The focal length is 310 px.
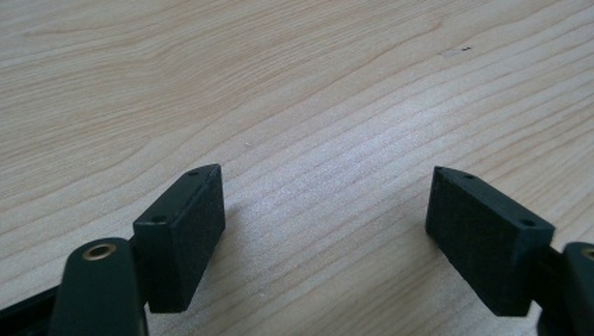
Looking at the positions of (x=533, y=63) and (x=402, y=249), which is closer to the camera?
(x=402, y=249)

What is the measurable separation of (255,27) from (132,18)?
6.6cm

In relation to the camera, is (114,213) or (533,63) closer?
(114,213)

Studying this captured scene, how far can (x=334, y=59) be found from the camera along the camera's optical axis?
0.496 feet

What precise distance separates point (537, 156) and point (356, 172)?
0.079 metres

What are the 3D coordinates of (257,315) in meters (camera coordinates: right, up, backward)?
(-0.013, -0.048, -0.099)

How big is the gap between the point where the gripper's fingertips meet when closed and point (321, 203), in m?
0.008

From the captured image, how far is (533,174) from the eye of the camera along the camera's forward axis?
12.6 cm

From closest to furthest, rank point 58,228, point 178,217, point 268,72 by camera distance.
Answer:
point 178,217 < point 58,228 < point 268,72

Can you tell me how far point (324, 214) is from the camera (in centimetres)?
11.6

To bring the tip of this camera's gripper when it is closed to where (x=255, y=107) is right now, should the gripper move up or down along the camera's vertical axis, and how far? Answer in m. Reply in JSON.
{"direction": "up", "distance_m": 0.035}

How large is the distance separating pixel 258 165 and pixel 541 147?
123mm

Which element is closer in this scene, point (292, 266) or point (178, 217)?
point (178, 217)

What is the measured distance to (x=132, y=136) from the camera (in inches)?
5.07

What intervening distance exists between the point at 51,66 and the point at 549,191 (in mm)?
228

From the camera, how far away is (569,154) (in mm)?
130

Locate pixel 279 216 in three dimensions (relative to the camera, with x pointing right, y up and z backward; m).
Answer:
(-0.007, -0.018, -0.116)

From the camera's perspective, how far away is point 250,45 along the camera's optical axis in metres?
0.154

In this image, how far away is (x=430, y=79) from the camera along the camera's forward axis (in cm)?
14.6

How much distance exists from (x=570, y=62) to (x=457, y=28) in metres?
0.059

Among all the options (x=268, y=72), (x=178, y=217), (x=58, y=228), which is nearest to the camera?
(x=178, y=217)

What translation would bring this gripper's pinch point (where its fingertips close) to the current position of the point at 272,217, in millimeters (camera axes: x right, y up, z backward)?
(-19, -11, -2)

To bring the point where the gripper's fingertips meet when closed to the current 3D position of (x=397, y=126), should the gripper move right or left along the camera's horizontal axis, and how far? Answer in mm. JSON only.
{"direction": "right", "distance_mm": 35}

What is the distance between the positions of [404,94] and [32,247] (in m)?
0.158

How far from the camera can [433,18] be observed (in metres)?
0.167

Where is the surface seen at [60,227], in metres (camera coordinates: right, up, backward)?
(-0.084, -0.021, -0.107)

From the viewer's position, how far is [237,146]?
13.0 centimetres
